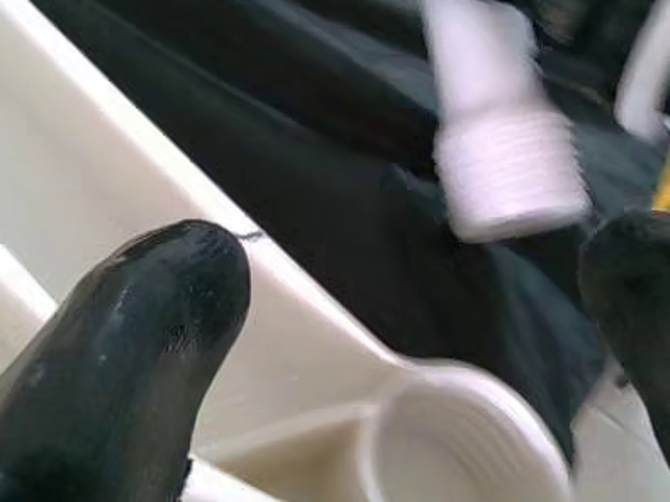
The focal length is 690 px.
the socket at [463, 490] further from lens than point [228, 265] Yes.
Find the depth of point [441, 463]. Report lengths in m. Around 0.176 m.
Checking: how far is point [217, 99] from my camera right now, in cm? About 20.9 cm.
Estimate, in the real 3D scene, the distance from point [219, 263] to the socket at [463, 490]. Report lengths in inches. Approximately 4.4 in.
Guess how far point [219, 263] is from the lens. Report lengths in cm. Maybe 9.2 cm.
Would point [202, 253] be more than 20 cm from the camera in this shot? No.
